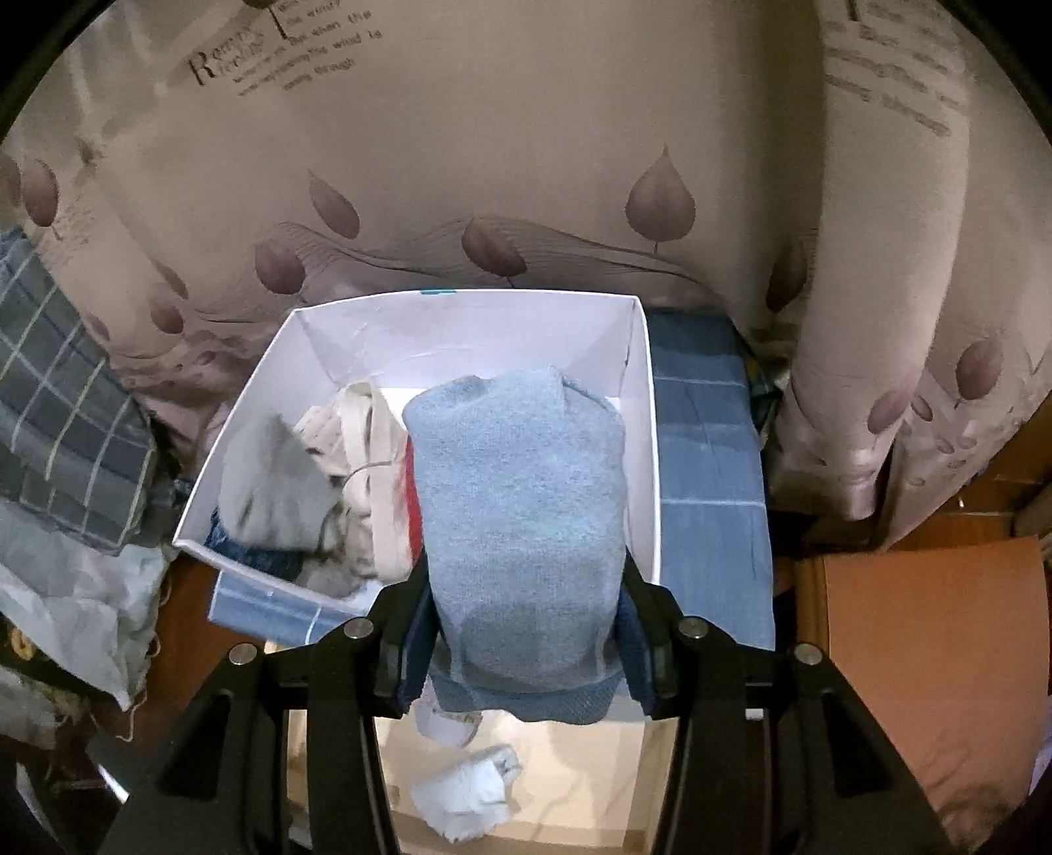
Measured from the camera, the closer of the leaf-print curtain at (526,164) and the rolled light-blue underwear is the rolled light-blue underwear.
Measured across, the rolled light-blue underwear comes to 4.5 cm.
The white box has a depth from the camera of 22.2 cm.
